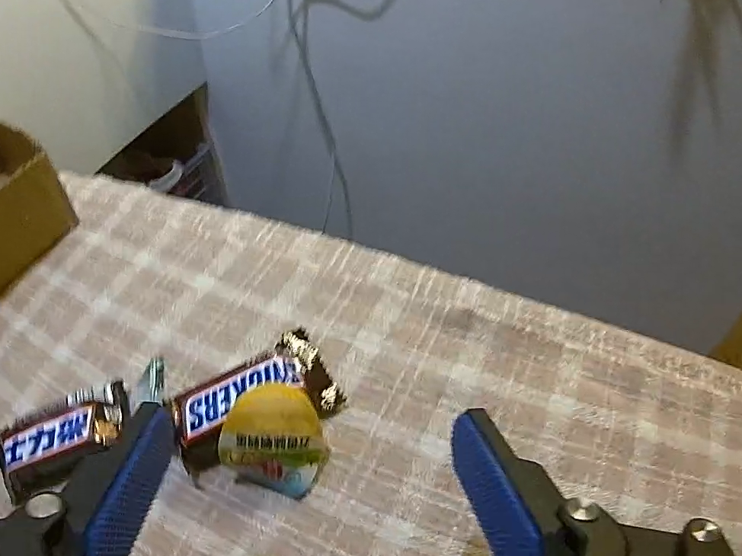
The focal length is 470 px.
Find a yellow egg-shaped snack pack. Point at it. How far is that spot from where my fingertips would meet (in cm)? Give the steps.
Where the fingertips would meet: pixel (310, 421), depth ≈ 12.9 cm
Yellow egg-shaped snack pack: pixel (273, 443), depth ≈ 17.5 cm
Forward = object depth - fingertip depth = 17.5 - 12.9 = 4.6 cm
Right of the fingertips ≈ -1.4 cm
Down from the fingertips ≈ 2.2 cm
Distance = √(forward² + right² + down²) = √(4.6² + (-1.4)² + 2.2²) = 5.3 cm
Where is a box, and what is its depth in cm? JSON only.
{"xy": [23, 216], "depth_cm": 26.7}
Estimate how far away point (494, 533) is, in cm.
8.2
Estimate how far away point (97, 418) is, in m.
0.19
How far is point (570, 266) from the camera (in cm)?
63.2
